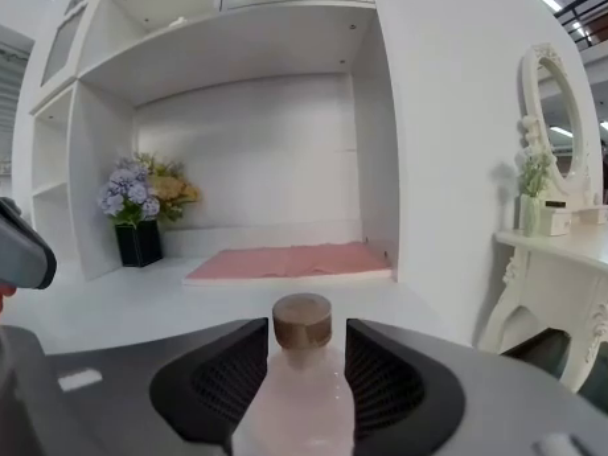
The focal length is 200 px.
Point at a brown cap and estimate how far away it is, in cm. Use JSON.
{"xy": [300, 315], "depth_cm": 9.5}
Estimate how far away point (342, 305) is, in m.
0.27
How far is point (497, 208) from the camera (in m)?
0.55
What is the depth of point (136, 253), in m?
0.43
